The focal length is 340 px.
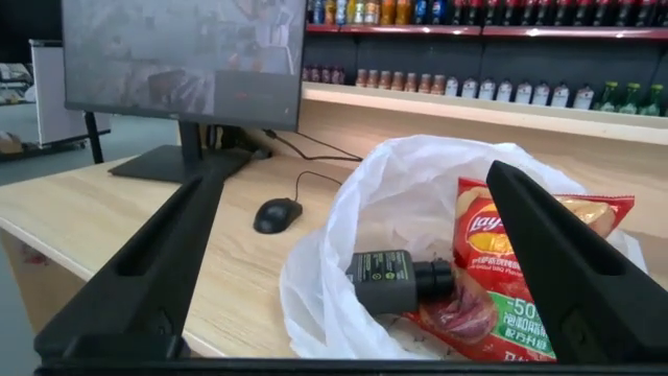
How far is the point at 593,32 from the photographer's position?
1.405 metres

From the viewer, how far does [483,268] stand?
0.973 ft

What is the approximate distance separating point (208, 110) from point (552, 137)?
0.591 metres

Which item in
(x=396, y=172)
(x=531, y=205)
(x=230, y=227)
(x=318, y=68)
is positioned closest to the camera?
(x=531, y=205)

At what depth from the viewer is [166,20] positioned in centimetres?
61.3

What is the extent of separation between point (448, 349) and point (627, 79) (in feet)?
6.009

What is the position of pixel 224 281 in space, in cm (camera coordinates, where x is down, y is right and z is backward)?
(10.6, -12.3, -39.2)

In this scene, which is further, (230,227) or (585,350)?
(230,227)

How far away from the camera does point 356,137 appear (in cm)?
69.7

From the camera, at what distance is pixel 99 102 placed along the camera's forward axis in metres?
0.653

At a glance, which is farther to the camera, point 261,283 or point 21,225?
point 21,225

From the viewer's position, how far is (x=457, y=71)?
5.939ft

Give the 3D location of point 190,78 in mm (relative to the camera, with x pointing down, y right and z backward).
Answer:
(-203, -261, -627)

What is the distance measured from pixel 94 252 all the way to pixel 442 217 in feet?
1.521

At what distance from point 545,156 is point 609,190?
4.09 inches

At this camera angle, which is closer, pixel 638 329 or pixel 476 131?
pixel 638 329

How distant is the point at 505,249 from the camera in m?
0.295

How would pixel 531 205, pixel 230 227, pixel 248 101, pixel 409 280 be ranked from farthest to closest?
1. pixel 248 101
2. pixel 230 227
3. pixel 409 280
4. pixel 531 205

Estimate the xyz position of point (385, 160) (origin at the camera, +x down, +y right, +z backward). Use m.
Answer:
(-0.028, 0.052, -0.333)

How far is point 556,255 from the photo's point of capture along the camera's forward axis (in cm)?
8.7

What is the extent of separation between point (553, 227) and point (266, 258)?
1.237 feet

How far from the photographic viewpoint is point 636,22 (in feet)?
4.505

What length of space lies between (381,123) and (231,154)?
0.335 metres
